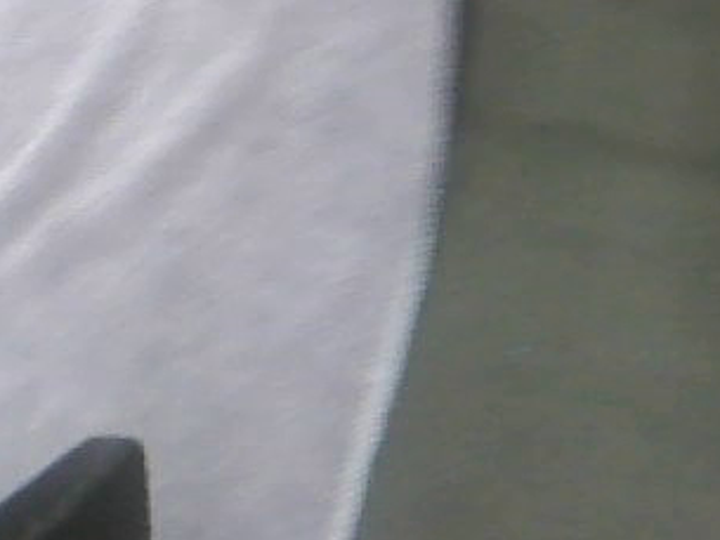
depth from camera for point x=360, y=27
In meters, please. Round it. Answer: Its depth is about 0.39 meters.
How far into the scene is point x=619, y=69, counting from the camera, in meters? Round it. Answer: About 0.38 meters.
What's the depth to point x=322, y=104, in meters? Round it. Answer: Looks like 0.40 meters.
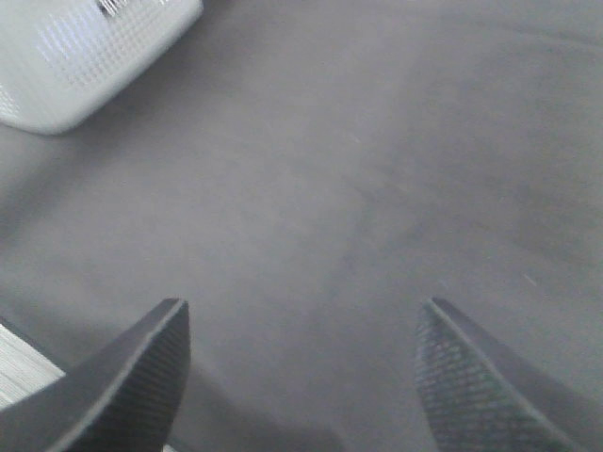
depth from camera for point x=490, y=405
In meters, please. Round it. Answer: Its depth is about 0.08 meters.
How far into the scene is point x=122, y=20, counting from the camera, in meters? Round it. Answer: About 0.59 meters.
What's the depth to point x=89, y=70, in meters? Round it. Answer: Looks like 0.58 meters.
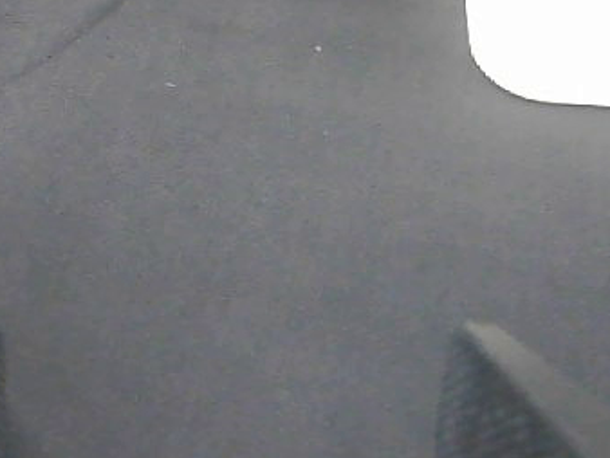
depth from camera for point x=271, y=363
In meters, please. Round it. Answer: Its depth is about 0.34 meters.
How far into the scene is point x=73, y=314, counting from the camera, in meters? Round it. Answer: About 0.34 meters.
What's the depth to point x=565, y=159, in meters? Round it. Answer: Looks like 0.40 meters.
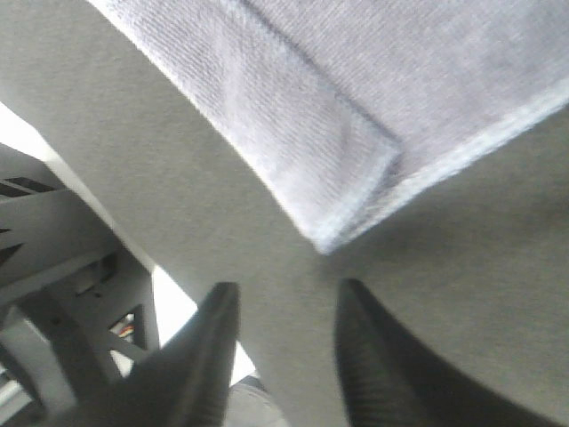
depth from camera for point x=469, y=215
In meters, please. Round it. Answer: Its depth is about 0.13 meters.
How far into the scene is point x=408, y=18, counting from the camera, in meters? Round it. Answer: About 0.11 meters.
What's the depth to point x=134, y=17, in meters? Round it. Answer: Looks like 0.15 meters.
